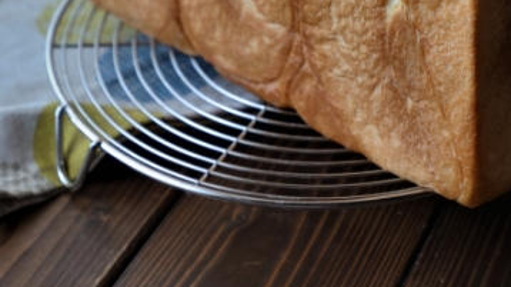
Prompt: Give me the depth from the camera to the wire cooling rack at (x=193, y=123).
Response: 68.0 centimeters

